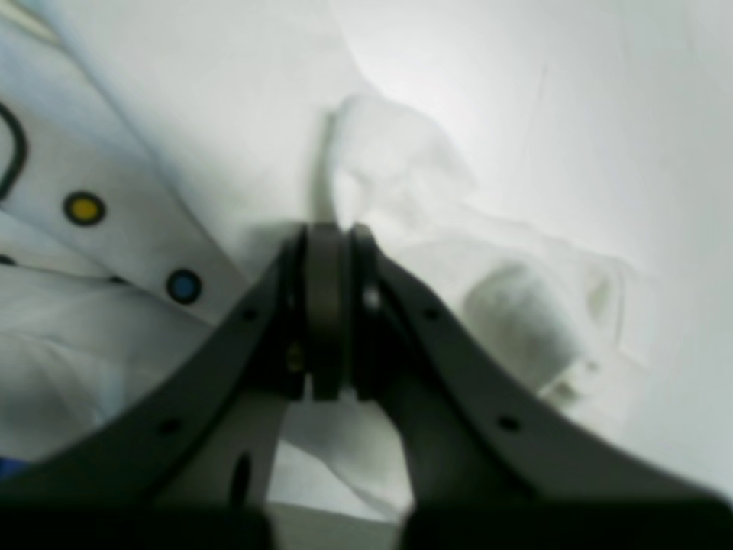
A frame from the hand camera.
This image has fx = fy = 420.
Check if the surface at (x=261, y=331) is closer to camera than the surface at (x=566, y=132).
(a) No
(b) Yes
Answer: (b)
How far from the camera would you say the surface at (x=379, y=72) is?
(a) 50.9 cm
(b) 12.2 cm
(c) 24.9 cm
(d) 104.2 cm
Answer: (b)
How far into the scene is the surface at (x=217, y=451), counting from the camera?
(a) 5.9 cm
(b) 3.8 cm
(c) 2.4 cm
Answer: (a)
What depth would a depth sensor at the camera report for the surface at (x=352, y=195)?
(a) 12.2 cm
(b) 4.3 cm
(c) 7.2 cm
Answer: (a)
